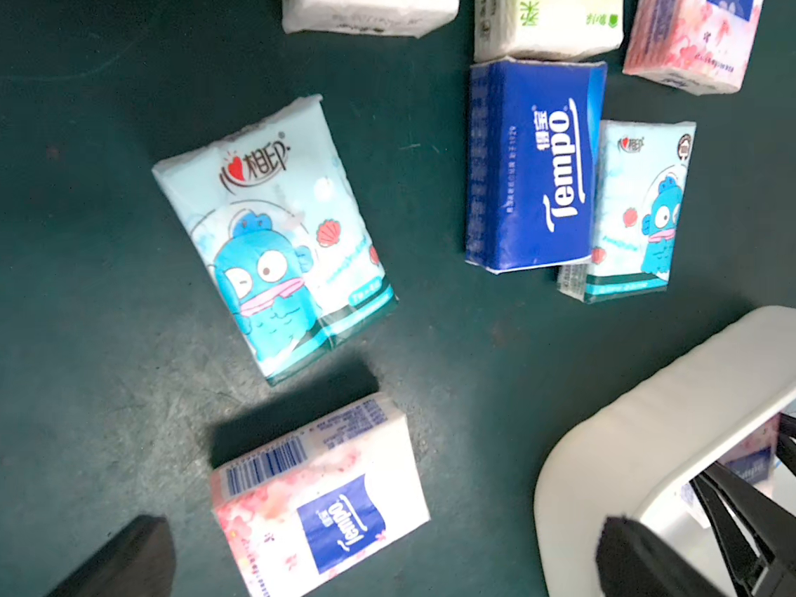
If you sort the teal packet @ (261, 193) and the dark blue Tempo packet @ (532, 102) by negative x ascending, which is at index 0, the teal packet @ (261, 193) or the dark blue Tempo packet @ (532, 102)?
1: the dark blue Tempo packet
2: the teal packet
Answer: 1
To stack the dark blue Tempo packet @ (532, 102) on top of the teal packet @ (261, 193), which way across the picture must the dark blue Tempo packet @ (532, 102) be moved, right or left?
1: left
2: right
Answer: 1
